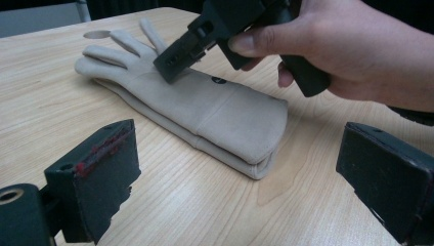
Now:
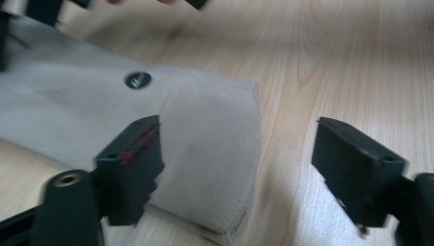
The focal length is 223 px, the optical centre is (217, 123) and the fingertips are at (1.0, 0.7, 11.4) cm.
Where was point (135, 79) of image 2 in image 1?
[217, 79]
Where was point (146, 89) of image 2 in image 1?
[222, 85]
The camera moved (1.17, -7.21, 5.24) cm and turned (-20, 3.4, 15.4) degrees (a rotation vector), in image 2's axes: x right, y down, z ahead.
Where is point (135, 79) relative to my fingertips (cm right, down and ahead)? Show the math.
Same point in image 1: (217, 79)
Lens distortion: small
Corrected for the turn = (217, 79) rotated by (20, -3.4, -15.4) degrees = (178, -7)
Parallax in y = -7 - 79 = -86 px
Pixels from centre = -7 - 123 = -130 px
Depth = (focal length × move down - pixels from centre × move ahead) / parallax = (223 × (-7.21) - (-130) × 5.24) / (-86) = (-1607.83 - (-681.2)) / (-86) = -926.63 / (-86) = 10.8 cm
Right of the camera = (x - centre x) × depth / focal length = (135 - 217) × 10.8 / 223 = -4.0 cm
Down from the camera = (y - centre y) × depth / focal length = (79 - 123) × 10.8 / 223 = -2.1 cm
Offset = (right, down, depth) - fingertips = (-4.0, -2.1, 10.8) - (1.0, 0.7, 11.4) = (-5.0, -2.8, -0.6) cm
Between the fingers? no
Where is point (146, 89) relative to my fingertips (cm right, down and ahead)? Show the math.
Same point in image 1: (222, 85)
Lens distortion: small
Corrected for the turn = (222, 85) rotated by (20, -3.4, -15.4) degrees = (185, -1)
Parallax in y = -1 - 89 = -90 px
Pixels from centre = -1 - 123 = -124 px
Depth = (focal length × move down - pixels from centre × move ahead) / parallax = (223 × (-7.21) - (-124) × 5.24) / (-90) = (-1607.83 - (-649.76)) / (-90) = -958.07 / (-90) = 10.6 cm
Right of the camera = (x - centre x) × depth / focal length = (146 - 217) × 10.6 / 223 = -3.4 cm
Down from the camera = (y - centre y) × depth / focal length = (89 - 123) × 10.6 / 223 = -1.6 cm
Offset = (right, down, depth) - fingertips = (-3.4, -1.6, 10.6) - (1.0, 0.7, 11.4) = (-4.4, -2.3, -0.8) cm
Between the fingers? no
